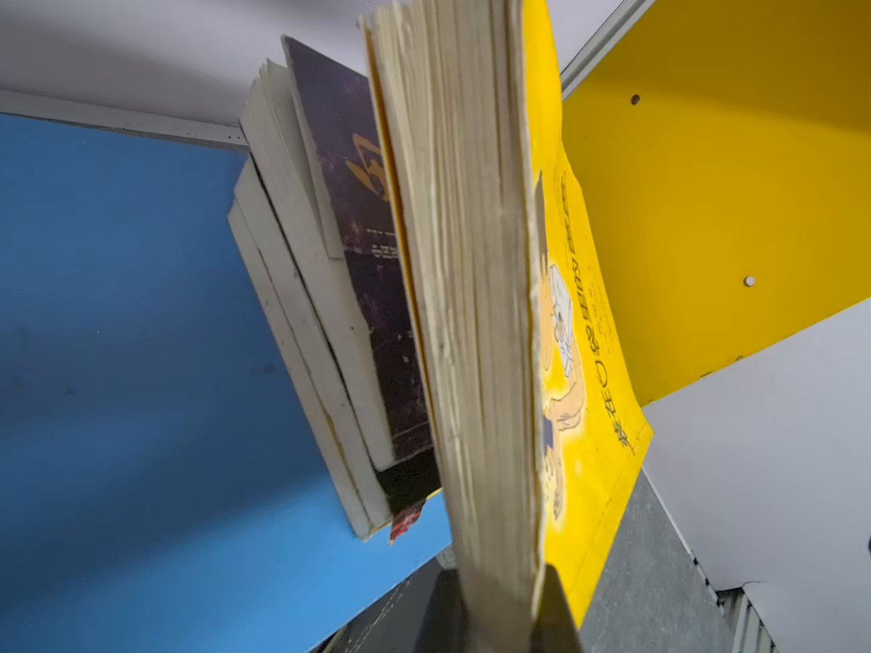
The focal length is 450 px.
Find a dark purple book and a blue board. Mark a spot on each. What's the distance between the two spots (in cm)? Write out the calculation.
Dark purple book: at (330, 89), depth ≈ 17.4 cm
Blue board: at (105, 552), depth ≈ 12.4 cm
Gap in the image plane ≈ 15.4 cm
Depth gap = 17.4 - 12.4 = 5.0 cm
Distance = √(gap in the image plane² + depth gap²) = √(15.4² + 5.0²) = 16.2 cm
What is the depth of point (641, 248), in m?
0.293
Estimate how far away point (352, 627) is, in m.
0.244
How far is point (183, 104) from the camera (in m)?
0.386
